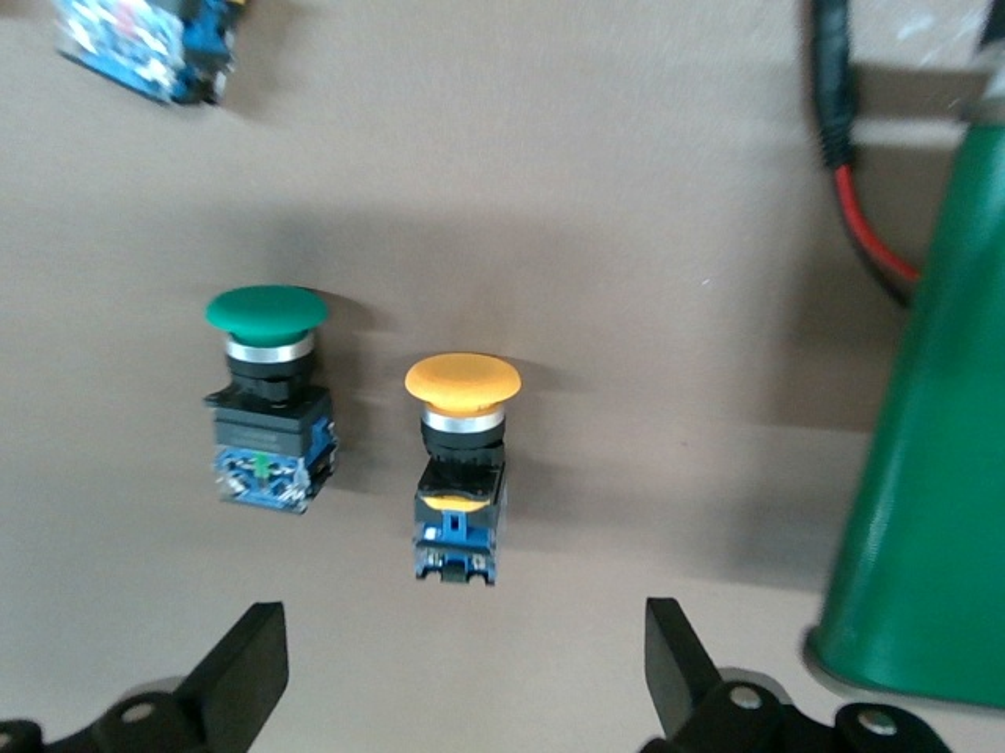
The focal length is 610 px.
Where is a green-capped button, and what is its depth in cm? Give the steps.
Pixel: (259, 314)
Opposite edges: (206, 316), (325, 316)
Size in pixels = 325 − 206 = 119 px
Actual size ≈ 3.8 cm
Distance from the camera = focal length × actual size ÷ size in pixels = 610 × 3.8 ÷ 119 = 19.5 cm
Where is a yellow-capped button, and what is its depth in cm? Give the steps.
Pixel: (462, 385)
Opposite edges: (405, 385), (520, 385)
Size in pixels = 520 − 405 = 115 px
Actual size ≈ 3.8 cm
Distance from the camera = focal length × actual size ÷ size in pixels = 610 × 3.8 ÷ 115 = 20.2 cm
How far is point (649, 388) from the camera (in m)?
0.22
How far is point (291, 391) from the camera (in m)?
0.21
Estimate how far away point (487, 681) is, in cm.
28.0
